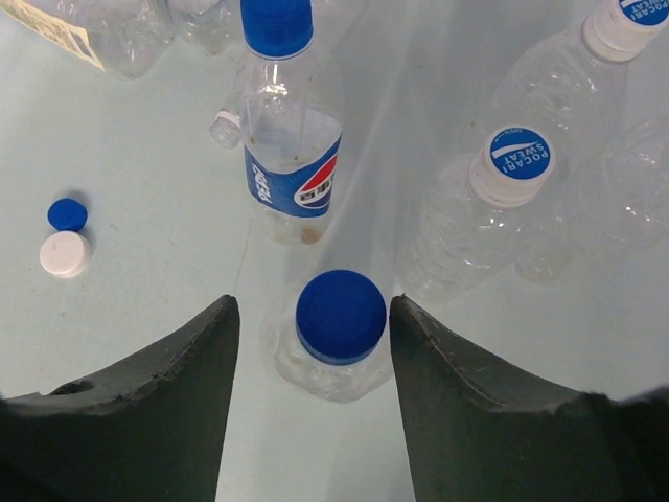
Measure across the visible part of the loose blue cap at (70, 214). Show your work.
Physical size ≈ 3.4 cm
Edge pixels: (47, 214), (87, 214)
Apparent size = 87 - 47 = 40 px
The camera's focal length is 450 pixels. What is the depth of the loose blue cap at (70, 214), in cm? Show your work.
Distance = focal length · physical size / apparent size = 450 · 3.4 / 40 = 38.2 cm
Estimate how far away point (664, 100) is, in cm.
44.6
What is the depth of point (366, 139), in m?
0.430
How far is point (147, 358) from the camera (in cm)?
9.4
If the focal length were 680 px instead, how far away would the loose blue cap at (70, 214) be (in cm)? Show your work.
Distance = focal length · physical size / apparent size = 680 · 3.4 / 40 = 57.8 cm
